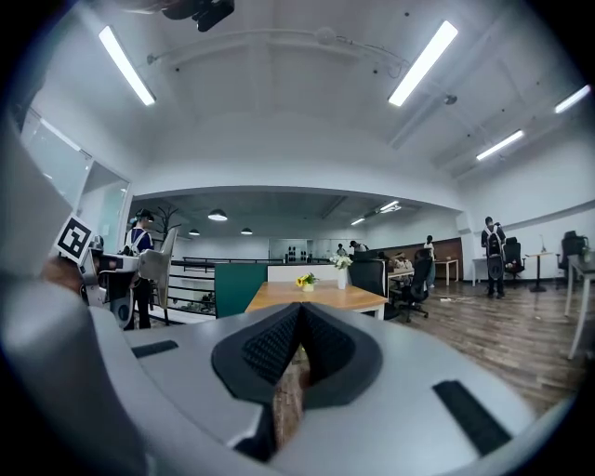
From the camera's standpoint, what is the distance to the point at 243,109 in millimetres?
2086

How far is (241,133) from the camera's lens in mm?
2127

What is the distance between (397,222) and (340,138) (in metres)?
4.518

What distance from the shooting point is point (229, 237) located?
5.709m

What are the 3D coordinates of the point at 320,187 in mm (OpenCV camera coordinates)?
(298, -737, 2122)

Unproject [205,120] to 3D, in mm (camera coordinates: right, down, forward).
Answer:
(-1914, -2291, 2021)

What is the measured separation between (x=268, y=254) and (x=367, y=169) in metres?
4.871

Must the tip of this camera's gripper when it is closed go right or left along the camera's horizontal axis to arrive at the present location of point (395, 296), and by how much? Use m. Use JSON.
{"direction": "right", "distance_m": 1.265}

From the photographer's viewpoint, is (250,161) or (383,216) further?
(383,216)

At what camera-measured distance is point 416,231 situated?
4.317 metres

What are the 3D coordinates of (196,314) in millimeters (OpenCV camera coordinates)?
(-1653, 1273, 1733)

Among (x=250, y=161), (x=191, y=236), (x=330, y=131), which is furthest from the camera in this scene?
(x=191, y=236)

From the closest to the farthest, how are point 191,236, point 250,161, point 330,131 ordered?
1. point 250,161
2. point 330,131
3. point 191,236

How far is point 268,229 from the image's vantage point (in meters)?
6.024

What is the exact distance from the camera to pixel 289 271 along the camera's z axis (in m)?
1.796

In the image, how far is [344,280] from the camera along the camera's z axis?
1318 mm

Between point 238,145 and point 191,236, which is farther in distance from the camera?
point 191,236

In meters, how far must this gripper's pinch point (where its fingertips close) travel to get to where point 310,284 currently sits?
1.228

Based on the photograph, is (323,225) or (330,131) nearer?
(330,131)

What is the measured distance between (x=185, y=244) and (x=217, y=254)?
1.728 metres

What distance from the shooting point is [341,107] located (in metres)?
1.987

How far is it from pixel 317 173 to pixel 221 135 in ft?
6.344

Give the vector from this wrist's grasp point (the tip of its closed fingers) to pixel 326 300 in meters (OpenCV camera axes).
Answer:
(0.198, 0.444, 0.875)

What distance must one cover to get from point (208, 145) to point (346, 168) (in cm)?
252.4

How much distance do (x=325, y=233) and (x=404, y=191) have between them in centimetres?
416.6

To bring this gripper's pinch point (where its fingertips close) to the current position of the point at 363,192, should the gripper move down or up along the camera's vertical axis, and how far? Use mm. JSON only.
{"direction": "up", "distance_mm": 758}

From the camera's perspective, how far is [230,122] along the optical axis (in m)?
2.098
